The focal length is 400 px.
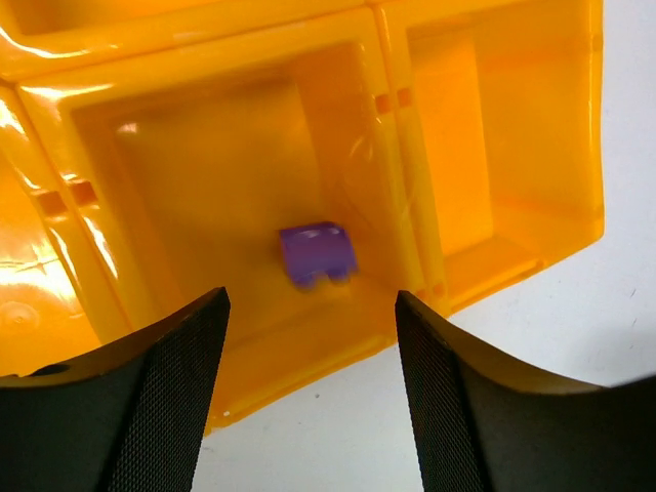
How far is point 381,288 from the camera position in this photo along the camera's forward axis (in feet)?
0.691

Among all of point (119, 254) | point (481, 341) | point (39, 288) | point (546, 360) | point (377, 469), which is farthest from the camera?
point (546, 360)

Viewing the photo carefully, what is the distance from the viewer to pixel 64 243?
0.127 m

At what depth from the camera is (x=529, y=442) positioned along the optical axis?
2.17 inches

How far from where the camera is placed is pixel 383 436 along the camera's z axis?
30.9cm

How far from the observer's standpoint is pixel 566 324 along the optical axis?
1.177ft

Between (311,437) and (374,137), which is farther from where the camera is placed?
(311,437)

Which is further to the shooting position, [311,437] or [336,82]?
[311,437]

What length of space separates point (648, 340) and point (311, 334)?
15.49 inches

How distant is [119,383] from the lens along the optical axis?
0.072 metres

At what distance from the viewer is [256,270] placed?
233 millimetres

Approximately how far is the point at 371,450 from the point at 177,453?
0.802ft

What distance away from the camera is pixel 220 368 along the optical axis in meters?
0.229

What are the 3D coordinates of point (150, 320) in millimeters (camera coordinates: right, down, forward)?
(-63, 26, 143)

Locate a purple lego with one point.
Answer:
(319,252)

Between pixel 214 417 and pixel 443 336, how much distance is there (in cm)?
14.4

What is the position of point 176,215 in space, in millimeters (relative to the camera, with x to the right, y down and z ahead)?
(-78, -17, 209)

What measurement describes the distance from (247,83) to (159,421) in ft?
0.552
